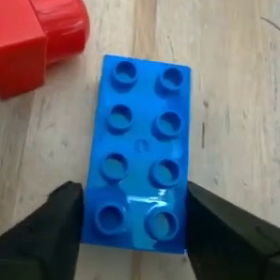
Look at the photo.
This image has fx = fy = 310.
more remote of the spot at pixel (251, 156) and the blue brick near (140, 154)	the spot at pixel (251, 156)
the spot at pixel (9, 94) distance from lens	111 millimeters
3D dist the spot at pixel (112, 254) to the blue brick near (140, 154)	38 millimeters
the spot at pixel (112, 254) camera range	106 millimeters
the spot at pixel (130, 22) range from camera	135 millimeters
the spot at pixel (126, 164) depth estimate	96 millimeters
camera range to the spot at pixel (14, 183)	106 millimeters
